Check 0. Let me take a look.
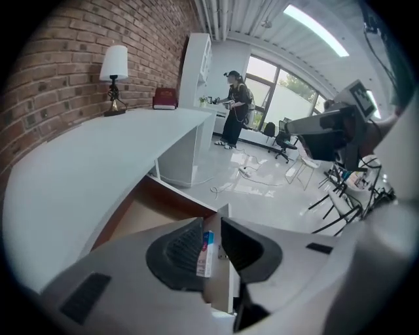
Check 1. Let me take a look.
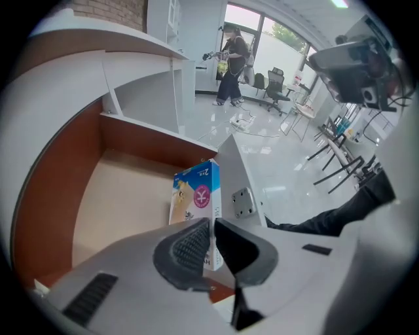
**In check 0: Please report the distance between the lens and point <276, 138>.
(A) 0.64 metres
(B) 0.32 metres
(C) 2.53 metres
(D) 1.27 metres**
(C) 2.53 metres

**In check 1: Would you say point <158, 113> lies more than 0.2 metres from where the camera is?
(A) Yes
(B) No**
(A) Yes

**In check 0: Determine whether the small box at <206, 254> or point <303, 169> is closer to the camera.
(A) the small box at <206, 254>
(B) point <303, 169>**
(A) the small box at <206, 254>

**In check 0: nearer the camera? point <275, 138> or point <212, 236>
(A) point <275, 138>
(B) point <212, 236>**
(B) point <212, 236>

